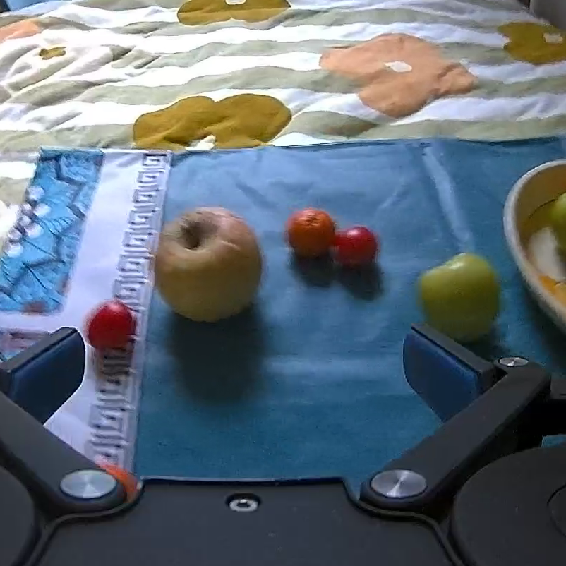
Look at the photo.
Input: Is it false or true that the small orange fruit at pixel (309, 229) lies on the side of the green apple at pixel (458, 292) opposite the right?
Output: true
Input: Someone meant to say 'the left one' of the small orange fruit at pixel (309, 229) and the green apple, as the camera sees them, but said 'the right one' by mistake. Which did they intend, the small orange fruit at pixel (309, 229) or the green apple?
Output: the small orange fruit
